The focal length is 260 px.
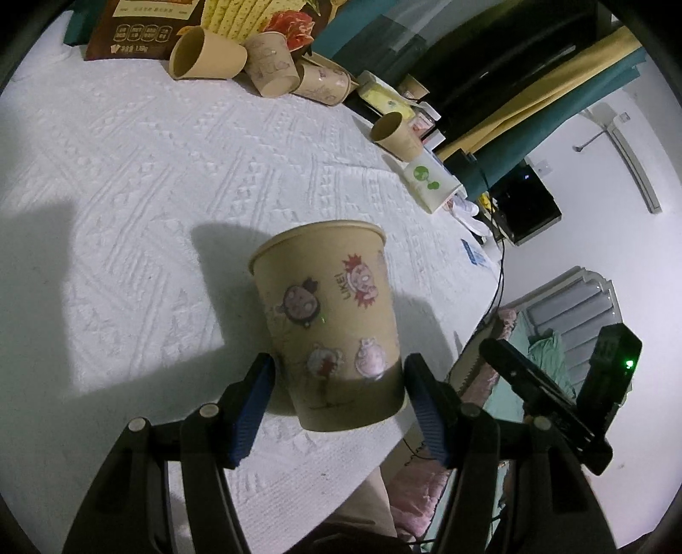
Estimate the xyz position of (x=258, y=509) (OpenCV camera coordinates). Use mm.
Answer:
(-39, 106, 90)

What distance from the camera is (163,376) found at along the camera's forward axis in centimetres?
9.5

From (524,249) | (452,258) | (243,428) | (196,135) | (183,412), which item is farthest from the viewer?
(524,249)

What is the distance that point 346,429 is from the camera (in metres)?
0.097

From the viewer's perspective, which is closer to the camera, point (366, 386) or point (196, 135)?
point (366, 386)

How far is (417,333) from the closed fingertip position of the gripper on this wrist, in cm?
12.7

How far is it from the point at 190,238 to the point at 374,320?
11.3 cm

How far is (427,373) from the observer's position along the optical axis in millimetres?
95

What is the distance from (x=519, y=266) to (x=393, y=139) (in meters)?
1.959

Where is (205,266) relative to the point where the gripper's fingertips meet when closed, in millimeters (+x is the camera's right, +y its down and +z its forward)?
(-74, -48, 3)

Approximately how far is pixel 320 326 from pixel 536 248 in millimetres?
2221

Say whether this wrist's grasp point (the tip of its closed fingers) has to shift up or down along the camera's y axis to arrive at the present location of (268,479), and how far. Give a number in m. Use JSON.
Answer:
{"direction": "down", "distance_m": 0.059}

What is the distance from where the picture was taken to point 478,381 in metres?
1.027

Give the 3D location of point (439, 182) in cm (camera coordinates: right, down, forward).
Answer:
(15.8, -16.8, 36.1)

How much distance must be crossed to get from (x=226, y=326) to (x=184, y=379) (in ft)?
0.121

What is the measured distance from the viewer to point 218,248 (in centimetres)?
14.4

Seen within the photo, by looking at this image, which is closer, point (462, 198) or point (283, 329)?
point (283, 329)

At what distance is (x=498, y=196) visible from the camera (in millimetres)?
1532

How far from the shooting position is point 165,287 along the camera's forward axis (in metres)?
0.114

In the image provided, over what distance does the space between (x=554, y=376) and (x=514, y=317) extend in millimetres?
640

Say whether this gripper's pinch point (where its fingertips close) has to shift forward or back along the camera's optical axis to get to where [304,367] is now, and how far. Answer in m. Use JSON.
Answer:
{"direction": "back", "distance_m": 0.029}

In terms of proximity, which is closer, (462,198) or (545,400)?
(545,400)

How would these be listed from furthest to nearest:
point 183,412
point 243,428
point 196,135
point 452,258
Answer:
point 452,258 > point 196,135 > point 183,412 > point 243,428

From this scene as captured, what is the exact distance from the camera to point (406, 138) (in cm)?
38.7

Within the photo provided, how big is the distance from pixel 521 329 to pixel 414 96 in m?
1.855

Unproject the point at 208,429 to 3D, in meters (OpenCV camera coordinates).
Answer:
(-0.037, 0.040, 0.062)

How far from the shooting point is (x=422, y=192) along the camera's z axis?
38.4 cm
